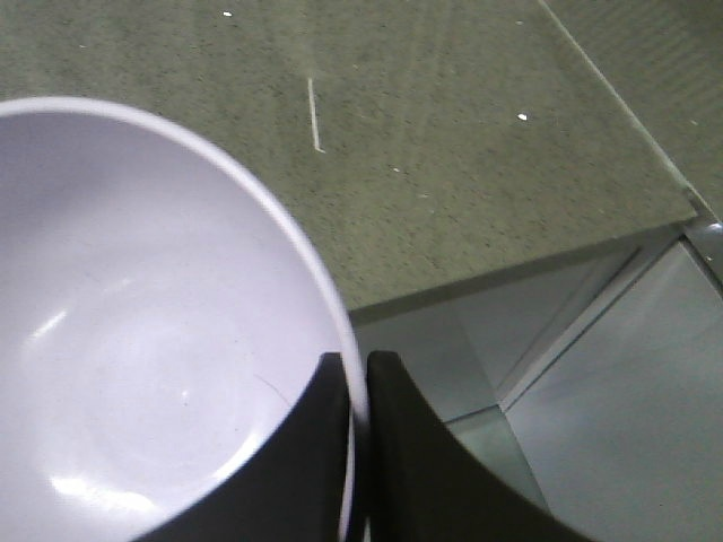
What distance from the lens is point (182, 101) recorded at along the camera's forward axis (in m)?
0.546

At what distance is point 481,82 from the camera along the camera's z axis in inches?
22.47

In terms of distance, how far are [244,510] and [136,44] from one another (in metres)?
0.621

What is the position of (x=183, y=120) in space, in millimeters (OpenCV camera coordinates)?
(-168, -126, 531)

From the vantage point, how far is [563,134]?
534 mm

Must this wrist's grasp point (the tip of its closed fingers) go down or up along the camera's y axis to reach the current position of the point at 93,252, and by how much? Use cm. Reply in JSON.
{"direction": "up", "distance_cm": 3.0}

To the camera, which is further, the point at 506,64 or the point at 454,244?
the point at 506,64

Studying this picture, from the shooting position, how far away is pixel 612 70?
1.917 ft

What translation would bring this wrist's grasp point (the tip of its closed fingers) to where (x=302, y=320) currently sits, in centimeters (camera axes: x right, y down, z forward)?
(-1.6, -1.2, 3.0)

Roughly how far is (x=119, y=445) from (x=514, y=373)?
813 mm

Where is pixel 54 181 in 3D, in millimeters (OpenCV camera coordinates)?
(-81, -19, 148)

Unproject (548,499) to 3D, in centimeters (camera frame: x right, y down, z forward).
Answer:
(35.3, 46.5, 106.4)

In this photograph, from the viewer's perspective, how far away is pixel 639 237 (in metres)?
0.489

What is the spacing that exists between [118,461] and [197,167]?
0.299ft

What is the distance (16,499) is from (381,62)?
1.700 feet

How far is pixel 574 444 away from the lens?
0.884 meters

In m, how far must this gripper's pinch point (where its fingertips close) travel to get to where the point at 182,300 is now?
0.072

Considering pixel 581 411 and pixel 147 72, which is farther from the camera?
pixel 581 411

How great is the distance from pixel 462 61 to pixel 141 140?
508mm

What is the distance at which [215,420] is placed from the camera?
6.49 inches

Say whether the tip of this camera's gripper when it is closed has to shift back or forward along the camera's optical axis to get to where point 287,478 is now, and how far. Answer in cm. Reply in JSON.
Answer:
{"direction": "back", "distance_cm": 4.9}

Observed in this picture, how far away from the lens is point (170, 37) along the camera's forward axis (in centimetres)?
59.5

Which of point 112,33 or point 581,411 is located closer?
point 112,33

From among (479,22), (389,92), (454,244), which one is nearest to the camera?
(454,244)

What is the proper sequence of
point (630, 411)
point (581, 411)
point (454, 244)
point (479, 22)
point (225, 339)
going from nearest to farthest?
point (225, 339) → point (454, 244) → point (479, 22) → point (630, 411) → point (581, 411)

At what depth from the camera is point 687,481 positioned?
0.633 meters

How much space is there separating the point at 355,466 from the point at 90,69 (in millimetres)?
578
